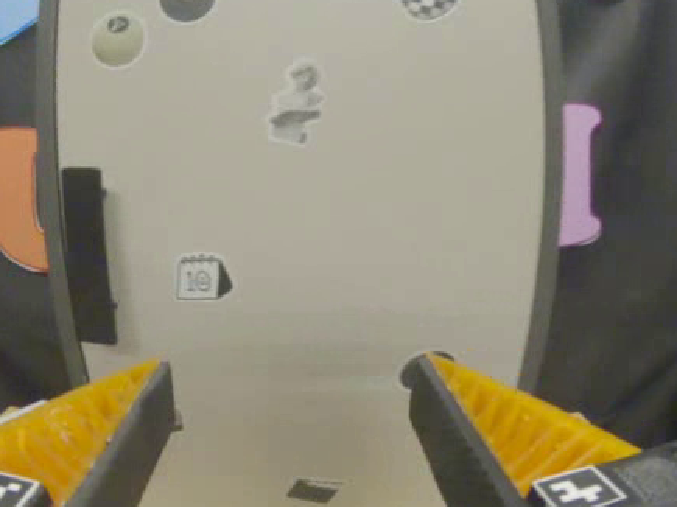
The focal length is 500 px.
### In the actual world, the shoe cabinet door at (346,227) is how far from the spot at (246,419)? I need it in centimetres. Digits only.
21.3

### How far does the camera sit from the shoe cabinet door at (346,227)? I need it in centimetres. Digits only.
36.3

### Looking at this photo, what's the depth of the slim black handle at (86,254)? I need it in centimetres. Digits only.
35.9

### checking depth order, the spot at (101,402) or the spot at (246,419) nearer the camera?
spot at (101,402)

